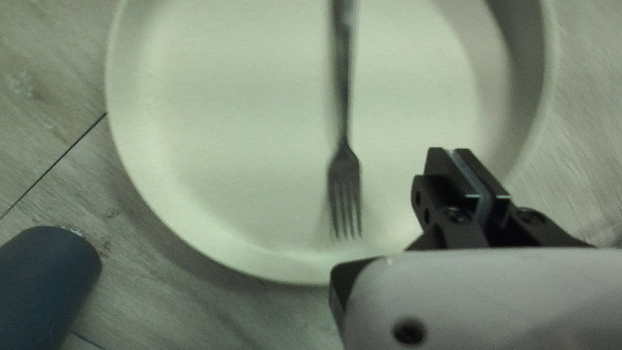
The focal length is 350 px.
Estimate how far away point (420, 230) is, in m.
0.246
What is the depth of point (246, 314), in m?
0.283
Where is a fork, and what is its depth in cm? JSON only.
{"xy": [344, 170], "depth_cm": 22.0}
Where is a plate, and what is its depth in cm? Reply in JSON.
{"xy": [219, 92], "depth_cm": 19.0}
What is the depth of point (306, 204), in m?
0.232
